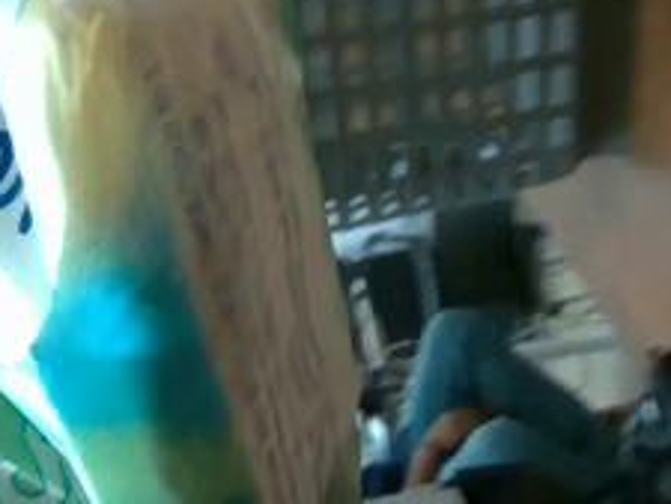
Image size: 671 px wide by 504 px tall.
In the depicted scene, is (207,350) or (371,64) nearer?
(207,350)

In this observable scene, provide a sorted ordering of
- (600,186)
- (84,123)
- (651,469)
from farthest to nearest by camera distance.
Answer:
(600,186), (651,469), (84,123)

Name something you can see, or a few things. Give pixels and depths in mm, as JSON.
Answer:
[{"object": "pack", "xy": [79, 260], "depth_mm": 67}]

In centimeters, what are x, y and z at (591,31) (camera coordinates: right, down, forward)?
(16.4, -14.3, 64.1)

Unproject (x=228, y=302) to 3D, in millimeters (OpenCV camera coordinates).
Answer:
(-9, 4, 77)

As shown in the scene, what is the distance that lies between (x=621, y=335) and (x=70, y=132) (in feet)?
2.330

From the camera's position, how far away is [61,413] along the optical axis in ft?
0.236

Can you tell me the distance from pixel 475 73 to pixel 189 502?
58.7 cm

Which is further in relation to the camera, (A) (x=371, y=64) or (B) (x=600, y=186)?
(B) (x=600, y=186)

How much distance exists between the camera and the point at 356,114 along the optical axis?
0.630 meters

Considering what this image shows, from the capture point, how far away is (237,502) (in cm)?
7.6

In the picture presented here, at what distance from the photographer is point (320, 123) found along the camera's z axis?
627 millimetres

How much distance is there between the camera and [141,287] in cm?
6.8

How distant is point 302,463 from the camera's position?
0.089 metres

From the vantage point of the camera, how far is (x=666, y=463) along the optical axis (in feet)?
1.947

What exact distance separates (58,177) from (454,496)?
0.445 meters

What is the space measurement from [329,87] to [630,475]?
0.985ft

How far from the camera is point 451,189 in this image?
2.204ft
